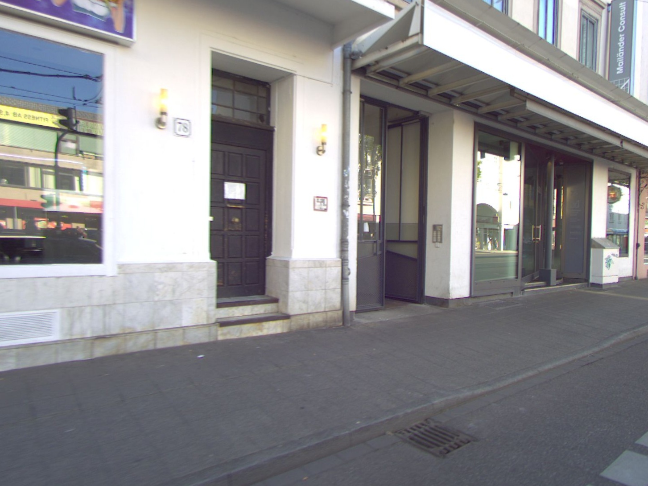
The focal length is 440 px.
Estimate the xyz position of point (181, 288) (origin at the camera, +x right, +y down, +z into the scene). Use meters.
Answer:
(-1.62, 0.50, 5.08)

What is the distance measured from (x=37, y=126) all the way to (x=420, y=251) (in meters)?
8.03

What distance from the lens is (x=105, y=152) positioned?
15.0ft

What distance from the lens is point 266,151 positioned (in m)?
6.35

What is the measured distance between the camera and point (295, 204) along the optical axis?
20.0ft

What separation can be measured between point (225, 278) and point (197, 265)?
0.86 meters

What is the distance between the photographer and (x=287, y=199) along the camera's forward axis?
6168 millimetres

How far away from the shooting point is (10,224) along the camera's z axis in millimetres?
4120

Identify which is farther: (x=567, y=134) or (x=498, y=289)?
(x=567, y=134)

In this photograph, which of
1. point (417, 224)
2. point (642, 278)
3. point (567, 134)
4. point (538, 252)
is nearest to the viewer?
point (417, 224)

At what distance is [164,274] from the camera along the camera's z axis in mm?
4979

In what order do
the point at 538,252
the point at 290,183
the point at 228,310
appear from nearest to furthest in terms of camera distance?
the point at 228,310
the point at 290,183
the point at 538,252

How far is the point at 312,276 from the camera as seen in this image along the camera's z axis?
6.18 metres

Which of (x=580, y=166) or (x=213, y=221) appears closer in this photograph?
(x=213, y=221)

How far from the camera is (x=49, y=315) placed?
4.33m

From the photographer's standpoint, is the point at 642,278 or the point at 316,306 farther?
the point at 642,278

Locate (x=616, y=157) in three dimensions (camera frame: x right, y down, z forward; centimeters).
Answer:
(856, -242, 1283)

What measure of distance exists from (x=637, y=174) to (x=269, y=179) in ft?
43.8

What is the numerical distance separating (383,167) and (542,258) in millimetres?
7237

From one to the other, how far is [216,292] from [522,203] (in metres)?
9.10

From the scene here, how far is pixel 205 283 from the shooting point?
5.26m

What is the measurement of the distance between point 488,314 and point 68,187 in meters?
6.48

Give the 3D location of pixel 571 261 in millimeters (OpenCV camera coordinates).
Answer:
(6977, 514, 12329)
